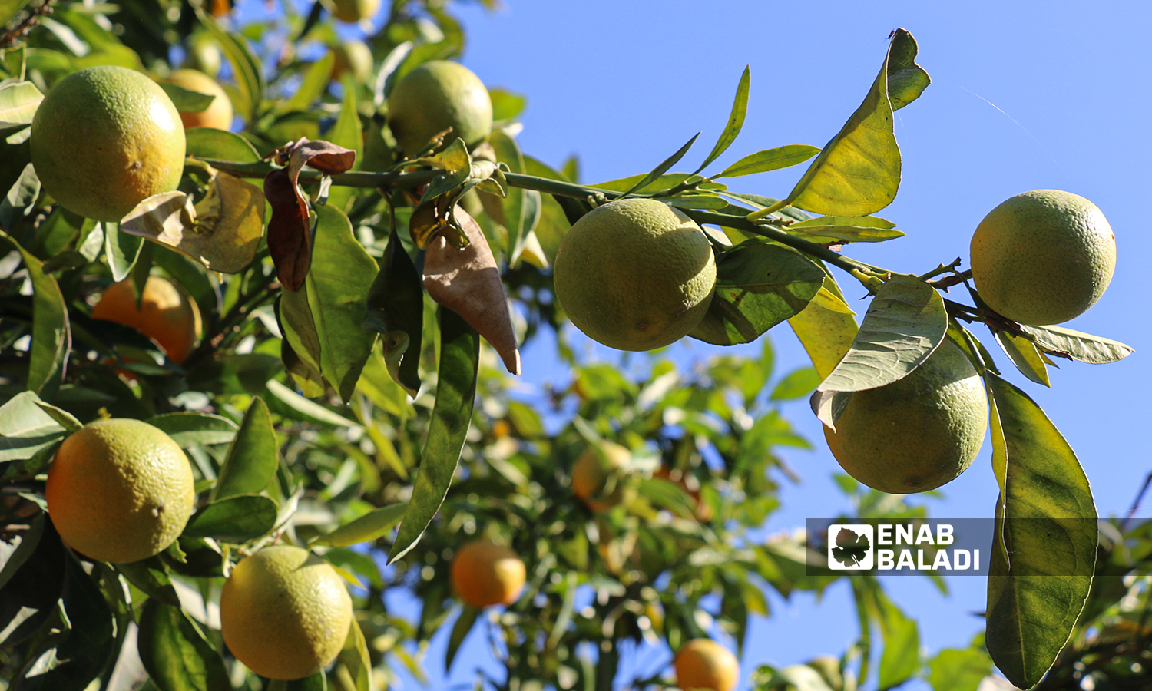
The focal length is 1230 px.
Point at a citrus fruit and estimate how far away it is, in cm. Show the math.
Position in the image: (914, 426)
Edge pixels: (845, 470), (981, 384)
Span in the image = sqrt((981 - 845)**2 + (470 - 384)**2) = 161 px
Actual span ~ 6.6 cm
Distance from the camera = focal length * actual span / span in the image = 1230 * 6.6 / 161 = 50.4 cm
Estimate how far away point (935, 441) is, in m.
0.492
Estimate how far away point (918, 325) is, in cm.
46.6
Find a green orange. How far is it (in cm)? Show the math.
Position in the image: (107, 142)
Edge pixels: (32, 163), (180, 121)
Span in the image = sqrt((180 - 32)**2 + (163 - 121)**2) = 154 px
Actual span ~ 6.9 cm
Distance from the camera = focal length * actual span / span in the image = 1230 * 6.9 / 154 = 55.1 cm
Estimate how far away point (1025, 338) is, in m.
0.515
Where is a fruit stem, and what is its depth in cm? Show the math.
Position in the image: (566, 191)
Edge pixels: (202, 159), (888, 274)
Span in the image = sqrt((888 - 202)**2 + (274 - 159)**2) = 696 px
Actual span ~ 31.4 cm
Distance from the camera = focal length * actual span / span in the image = 1230 * 31.4 / 696 = 55.5 cm
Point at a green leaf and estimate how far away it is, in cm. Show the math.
Position in the image: (444, 428)
Edge pixels: (393, 561), (467, 324)
Span in the image = sqrt((467 - 393)**2 + (561 - 324)**2) = 248 px
Actual span ~ 10.8 cm
Distance from the camera = focal length * actual span / span in the image = 1230 * 10.8 / 248 = 53.6 cm
